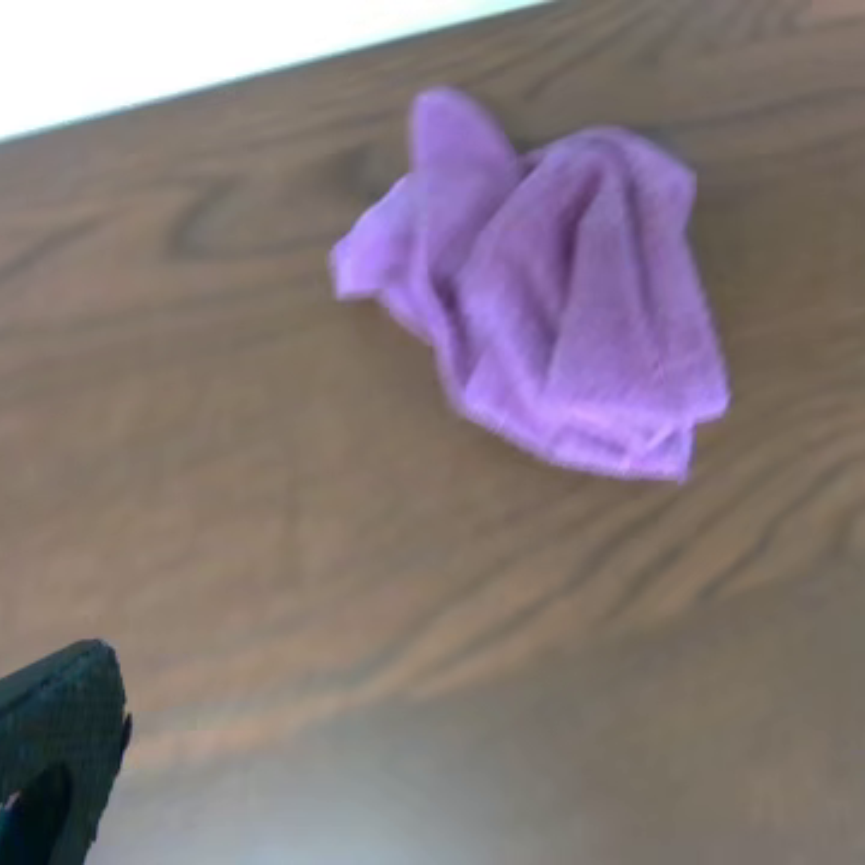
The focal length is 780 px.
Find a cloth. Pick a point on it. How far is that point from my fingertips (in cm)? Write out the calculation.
Where the fingertips would meet: at (495, 715), depth ≈ 9.5 cm
Cloth: at (517, 253), depth ≈ 34.6 cm
Forward = object depth - fingertip depth = 34.6 - 9.5 = 25.1 cm
Right of the fingertips ≈ 0.9 cm
Down from the fingertips ≈ -11.3 cm
Total distance = √(forward² + right² + down²) = √(25.1² + 0.9² + (-11.3)²) = 27.5 cm
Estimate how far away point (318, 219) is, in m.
0.416
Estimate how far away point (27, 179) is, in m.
0.422
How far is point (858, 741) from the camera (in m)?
0.352
